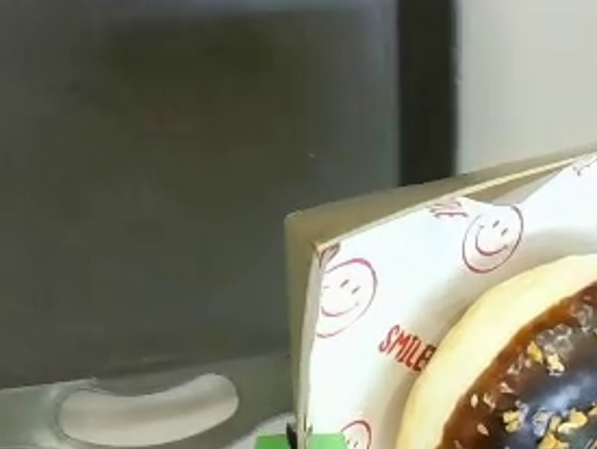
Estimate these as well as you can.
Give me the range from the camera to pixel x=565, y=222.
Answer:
6.9 inches
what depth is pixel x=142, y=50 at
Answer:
11.9 inches
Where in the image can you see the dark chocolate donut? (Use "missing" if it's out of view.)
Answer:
x=567, y=406
